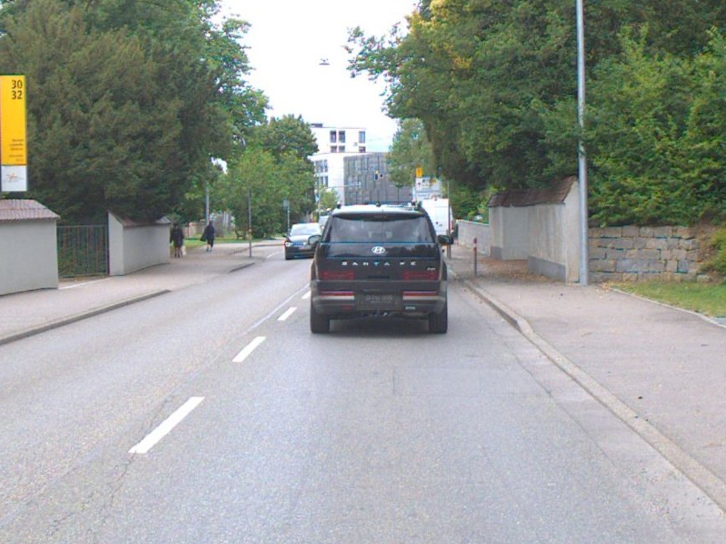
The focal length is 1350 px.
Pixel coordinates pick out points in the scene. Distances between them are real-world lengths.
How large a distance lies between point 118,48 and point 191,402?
3422 cm

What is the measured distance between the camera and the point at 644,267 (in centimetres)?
2813

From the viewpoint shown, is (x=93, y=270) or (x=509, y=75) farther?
(x=93, y=270)

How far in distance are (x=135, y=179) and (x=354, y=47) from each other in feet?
33.3

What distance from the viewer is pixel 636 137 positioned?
27.8 metres

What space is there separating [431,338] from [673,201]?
10.6 meters

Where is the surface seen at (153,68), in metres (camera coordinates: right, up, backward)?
(-6.92, 6.42, -44.24)

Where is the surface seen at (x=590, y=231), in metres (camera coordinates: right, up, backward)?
(4.87, 0.85, -29.07)

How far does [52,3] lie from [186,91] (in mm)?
5685

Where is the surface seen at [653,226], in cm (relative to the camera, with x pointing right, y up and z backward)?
(617, 94, -2873)

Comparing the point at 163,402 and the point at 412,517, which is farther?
the point at 163,402

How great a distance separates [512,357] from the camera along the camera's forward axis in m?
16.3

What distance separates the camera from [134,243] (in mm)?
44322

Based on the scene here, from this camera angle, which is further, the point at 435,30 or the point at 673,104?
the point at 435,30

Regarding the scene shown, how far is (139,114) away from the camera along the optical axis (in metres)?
46.5

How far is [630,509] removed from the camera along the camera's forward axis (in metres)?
7.44

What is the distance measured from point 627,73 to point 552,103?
9.22 ft

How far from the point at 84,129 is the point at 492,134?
51.0 ft

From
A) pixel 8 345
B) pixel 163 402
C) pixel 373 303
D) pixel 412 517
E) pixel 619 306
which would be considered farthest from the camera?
pixel 619 306

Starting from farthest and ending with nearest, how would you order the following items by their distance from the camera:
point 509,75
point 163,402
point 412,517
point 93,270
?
1. point 93,270
2. point 509,75
3. point 163,402
4. point 412,517

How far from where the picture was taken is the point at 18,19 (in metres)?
46.8

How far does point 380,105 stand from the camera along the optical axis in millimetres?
36559

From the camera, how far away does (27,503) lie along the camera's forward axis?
7.48m
